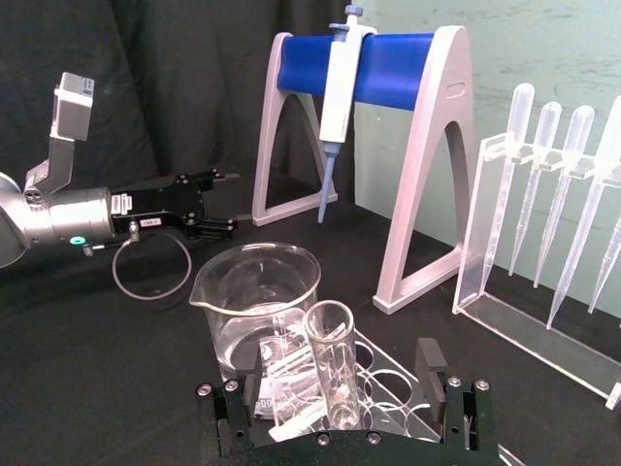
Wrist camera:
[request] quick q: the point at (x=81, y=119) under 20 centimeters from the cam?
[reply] no
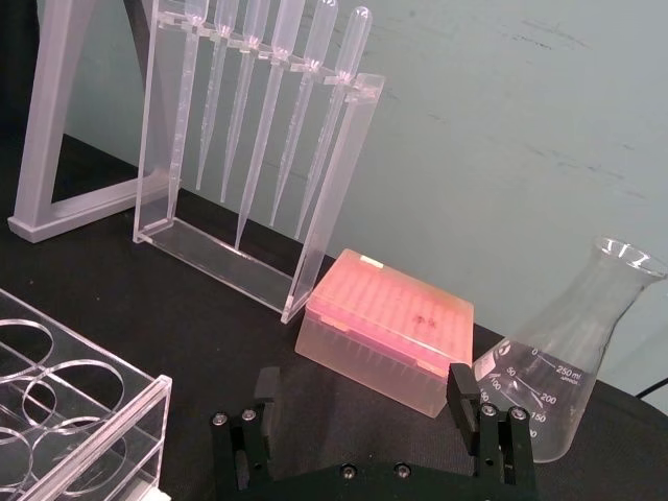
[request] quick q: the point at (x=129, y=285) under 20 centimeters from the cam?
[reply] no
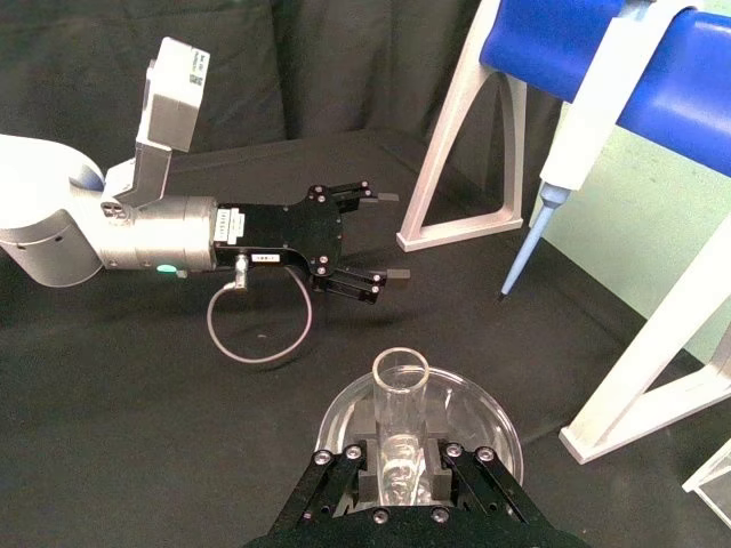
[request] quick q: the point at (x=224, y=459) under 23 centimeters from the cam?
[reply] no
